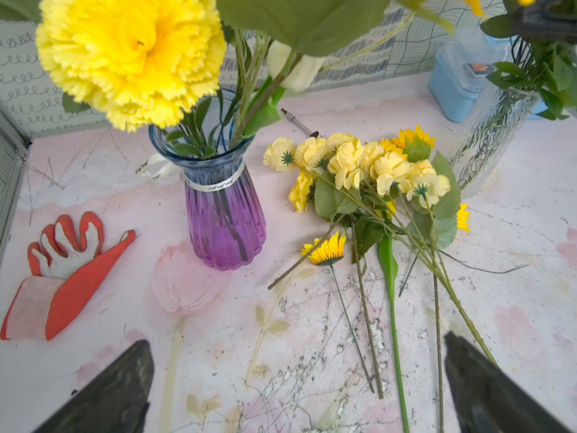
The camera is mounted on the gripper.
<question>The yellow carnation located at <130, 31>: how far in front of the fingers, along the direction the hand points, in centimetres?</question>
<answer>around 8.2 centimetres</answer>
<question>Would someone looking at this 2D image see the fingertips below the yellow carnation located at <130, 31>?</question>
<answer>yes</answer>
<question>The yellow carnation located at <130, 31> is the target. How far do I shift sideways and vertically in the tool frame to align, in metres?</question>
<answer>left 0.074 metres, up 0.085 metres</answer>
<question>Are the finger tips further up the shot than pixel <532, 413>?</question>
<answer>yes</answer>
